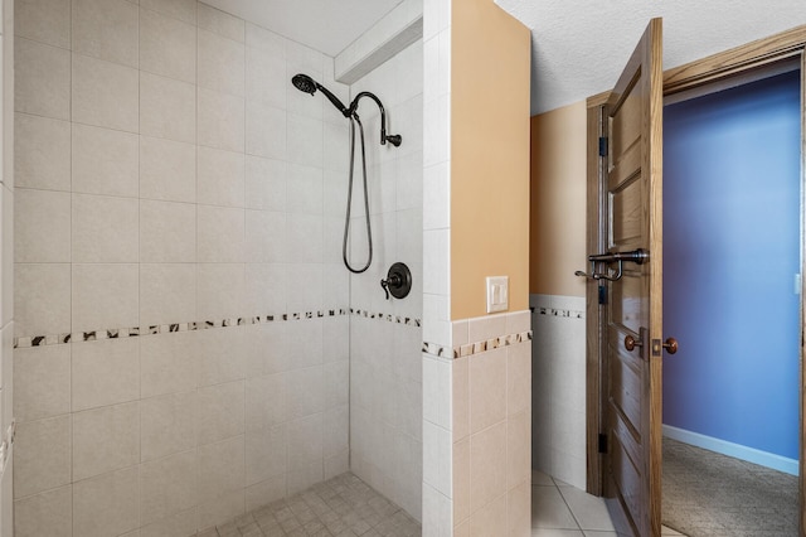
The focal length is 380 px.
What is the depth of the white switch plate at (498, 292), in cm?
140.6
